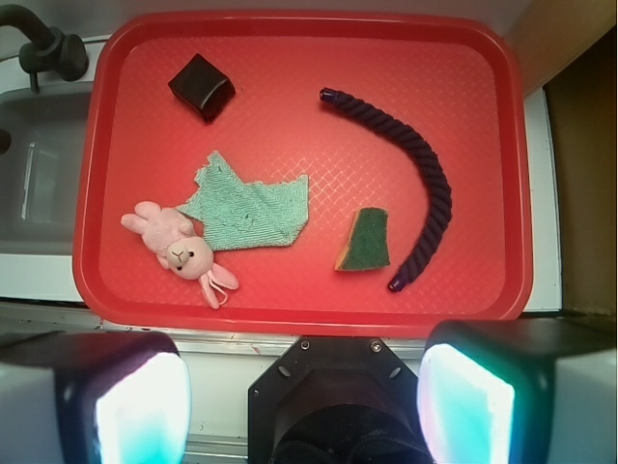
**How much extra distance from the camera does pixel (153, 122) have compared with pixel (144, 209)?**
Approximately 0.041 m

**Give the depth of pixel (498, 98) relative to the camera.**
Approximately 0.295 m

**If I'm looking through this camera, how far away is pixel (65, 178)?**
Approximately 0.301 m

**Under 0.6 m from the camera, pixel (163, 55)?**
Yes

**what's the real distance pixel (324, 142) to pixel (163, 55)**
Approximately 0.184 m

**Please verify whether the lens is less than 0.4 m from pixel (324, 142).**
Yes

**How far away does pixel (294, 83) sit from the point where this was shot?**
Approximately 0.300 m

